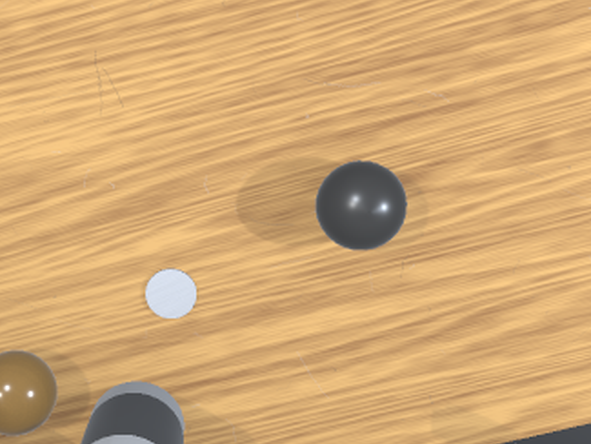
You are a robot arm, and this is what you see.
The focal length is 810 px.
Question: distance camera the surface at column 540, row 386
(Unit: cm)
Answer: Close to 41.2 centimeters.

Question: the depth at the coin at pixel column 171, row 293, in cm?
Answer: Somewhere near 38.3 centimeters.

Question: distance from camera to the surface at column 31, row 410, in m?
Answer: 0.351 meters, roughly.

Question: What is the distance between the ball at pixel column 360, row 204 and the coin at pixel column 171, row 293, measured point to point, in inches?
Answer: Straight line: 4.0 inches.

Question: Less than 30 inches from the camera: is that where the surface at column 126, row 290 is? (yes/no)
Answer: Yes.

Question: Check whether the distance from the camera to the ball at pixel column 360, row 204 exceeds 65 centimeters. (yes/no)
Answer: No.

